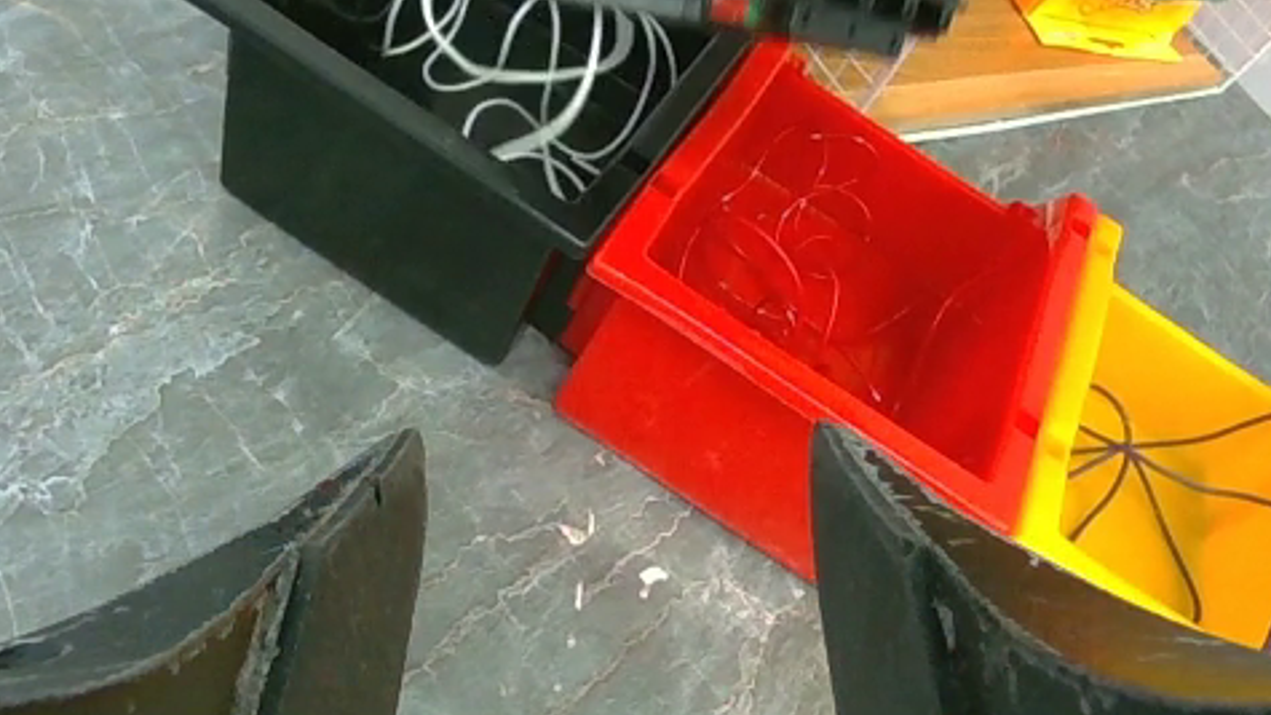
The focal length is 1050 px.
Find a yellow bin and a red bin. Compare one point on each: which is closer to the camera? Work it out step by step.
Yellow bin: pixel (1253, 561), depth ≈ 34.2 cm
Red bin: pixel (804, 274), depth ≈ 38.1 cm
Compare the depths: 34.2 < 38.1
Closer: yellow bin
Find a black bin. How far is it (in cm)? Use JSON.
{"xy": [343, 148], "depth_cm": 27.4}
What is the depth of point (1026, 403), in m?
0.274
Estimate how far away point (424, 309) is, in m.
0.310
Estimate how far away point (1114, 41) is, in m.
0.544
